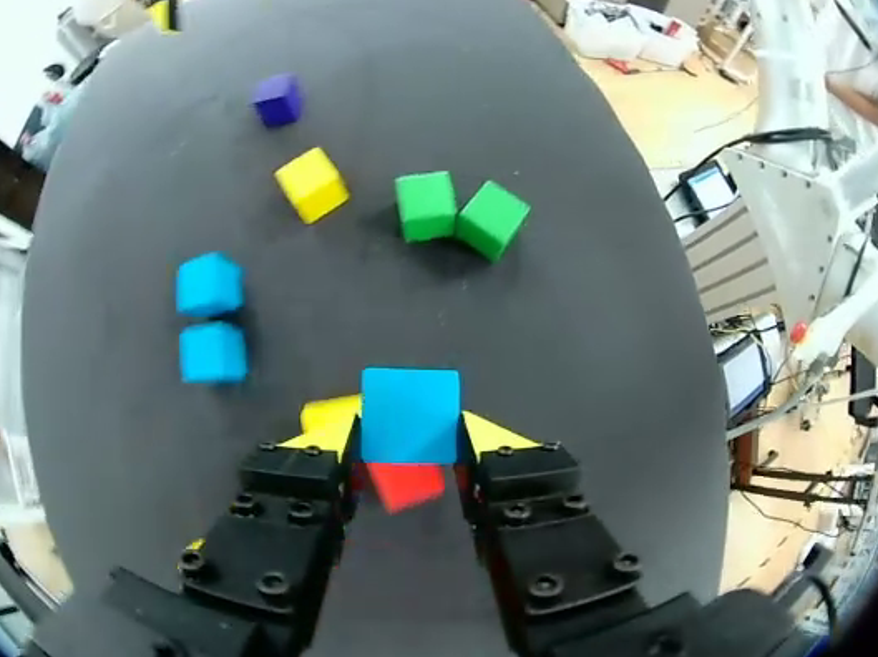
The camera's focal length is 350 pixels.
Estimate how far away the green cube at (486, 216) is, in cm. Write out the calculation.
Actual size ≈ 3.1 cm
Opposite edges: (467, 204), (513, 234)
Size in pixels = √((513 − 467)² + (234 − 204)²) = 55 px
Depth = focal length × actual size / size in pixels = 350 × 3.1 / 55 = 19.7 cm
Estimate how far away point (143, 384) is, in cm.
19.8
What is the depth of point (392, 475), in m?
0.155
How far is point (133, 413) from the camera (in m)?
0.192
